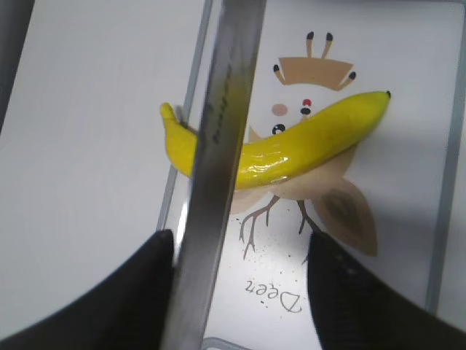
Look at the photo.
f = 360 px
[request] Sideways distance, fingertips to the banana seen at [306, 139]? In inches, please. Roughly is fine. Tell me briefly.
[reply] Maybe 2in to the right.
[request] How far past the fingertips, in the pointing direction, is the banana seen at [306, 139]? In inches, please. Roughly is fine. Tell me briefly.
[reply] Still 6in.
